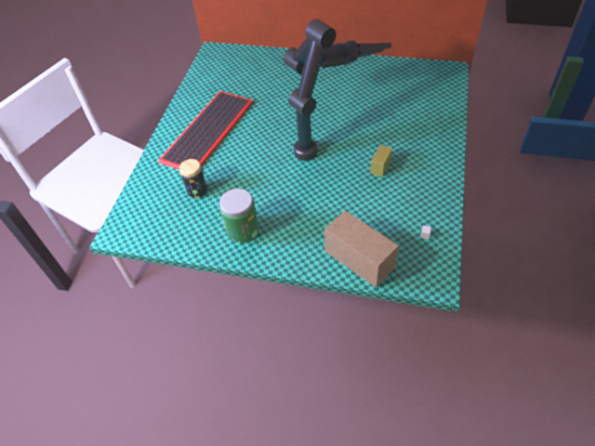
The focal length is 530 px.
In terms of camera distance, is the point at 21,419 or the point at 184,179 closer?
the point at 184,179

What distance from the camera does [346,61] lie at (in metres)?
1.495

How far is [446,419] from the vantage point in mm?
1979

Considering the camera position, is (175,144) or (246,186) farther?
(175,144)

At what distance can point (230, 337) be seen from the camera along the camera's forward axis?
88.10 inches

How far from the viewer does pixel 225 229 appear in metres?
1.392

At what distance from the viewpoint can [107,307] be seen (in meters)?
2.365

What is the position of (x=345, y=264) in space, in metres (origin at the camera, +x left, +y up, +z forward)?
(-0.121, -0.105, 1.329)

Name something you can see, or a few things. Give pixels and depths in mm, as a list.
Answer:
- jar (193, 178): 1436 mm
- block (381, 161): 1481 mm
- box (361, 248): 1247 mm
- keyboard (206, 130): 1655 mm

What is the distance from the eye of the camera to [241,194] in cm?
133.4

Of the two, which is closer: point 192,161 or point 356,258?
point 356,258

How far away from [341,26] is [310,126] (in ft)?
1.746

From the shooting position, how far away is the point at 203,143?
161.9 cm

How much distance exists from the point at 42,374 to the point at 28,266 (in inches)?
23.47

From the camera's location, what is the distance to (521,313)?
222.8cm

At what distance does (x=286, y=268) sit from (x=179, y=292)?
118.5cm

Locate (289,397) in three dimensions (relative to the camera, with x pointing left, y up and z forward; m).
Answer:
(0.031, -0.686, 2.066)

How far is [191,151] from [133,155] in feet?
2.639
